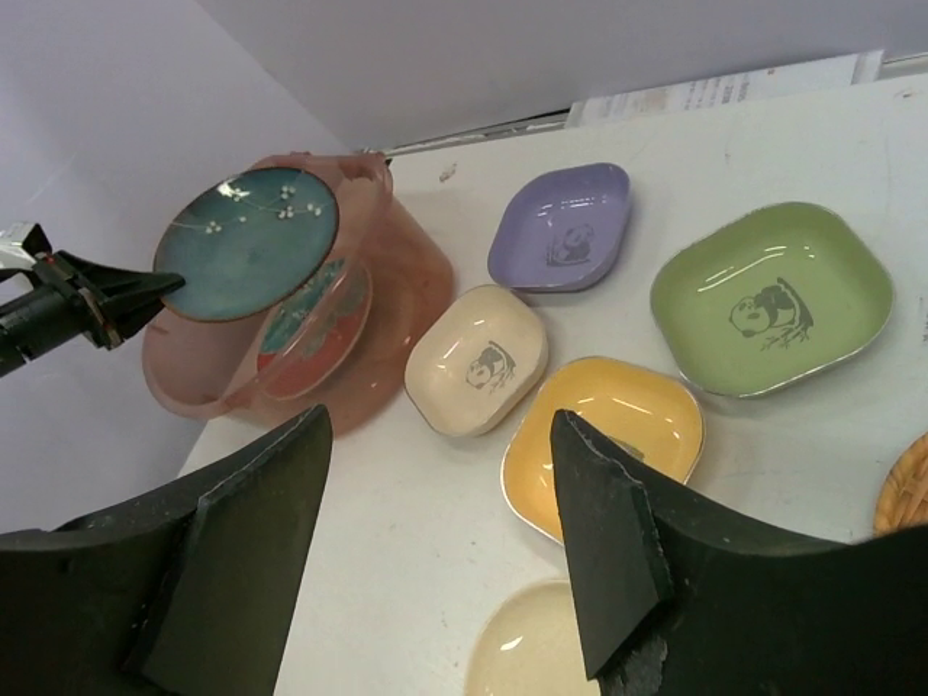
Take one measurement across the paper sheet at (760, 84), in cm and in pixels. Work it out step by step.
Physical size ≈ 31.6 cm
Endpoints: (569, 115), (879, 65)
Apparent size = sqrt((879 - 569)^2 + (115 - 65)^2) = 314 px
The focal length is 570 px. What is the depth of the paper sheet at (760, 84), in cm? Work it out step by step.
Distance = focal length * physical size / apparent size = 570 * 31.6 / 314 = 57.4 cm
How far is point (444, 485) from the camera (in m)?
0.537
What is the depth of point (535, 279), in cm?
58.7
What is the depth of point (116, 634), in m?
0.061
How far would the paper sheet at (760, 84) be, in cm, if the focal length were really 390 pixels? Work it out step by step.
Distance = focal length * physical size / apparent size = 390 * 31.6 / 314 = 39.2 cm
